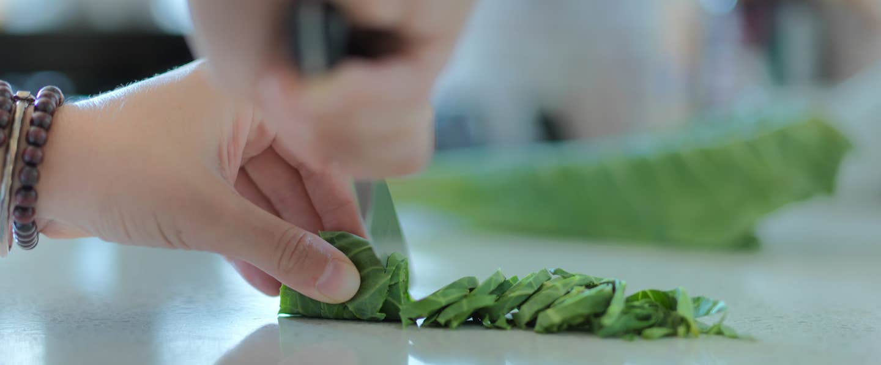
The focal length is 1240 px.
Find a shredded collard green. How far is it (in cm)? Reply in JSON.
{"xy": [512, 302], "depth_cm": 47.6}
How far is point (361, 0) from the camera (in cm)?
31.7
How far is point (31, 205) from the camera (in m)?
0.479
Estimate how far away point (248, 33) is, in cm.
32.3
